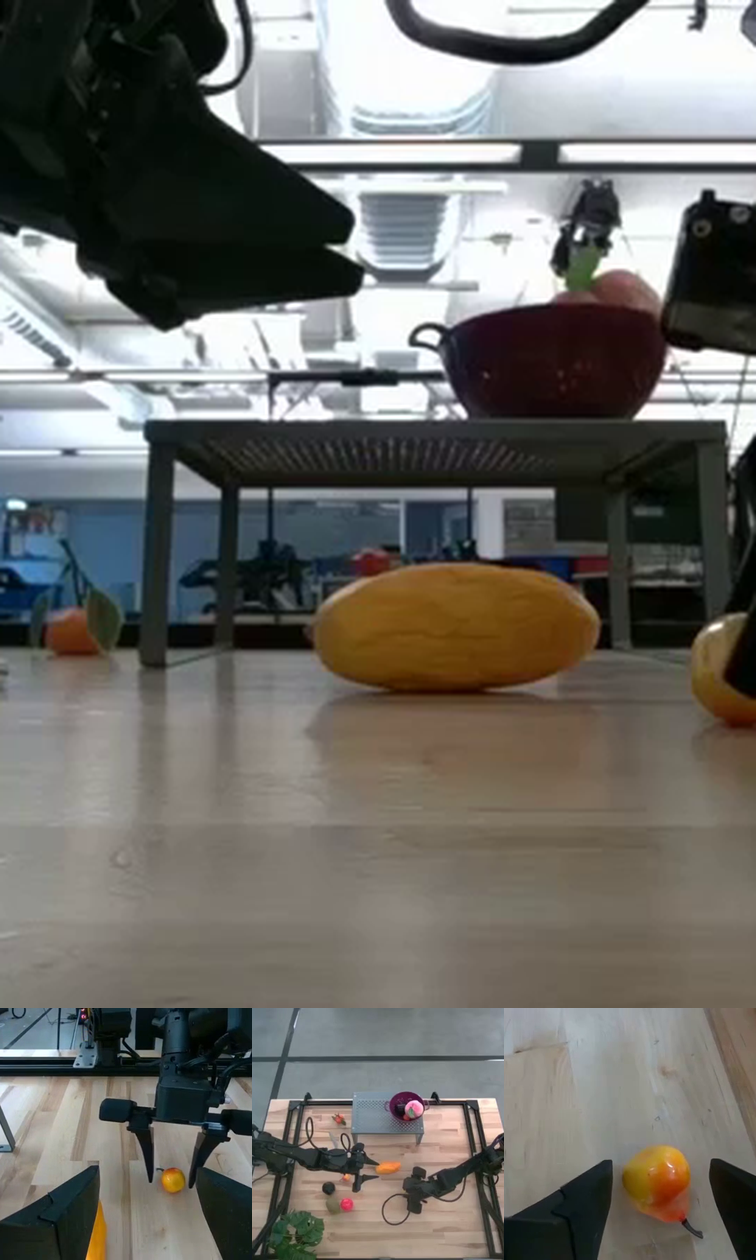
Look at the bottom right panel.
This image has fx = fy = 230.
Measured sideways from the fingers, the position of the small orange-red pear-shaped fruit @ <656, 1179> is 0.2 inches left.
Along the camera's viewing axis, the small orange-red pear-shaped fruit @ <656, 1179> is 3.6 inches out.
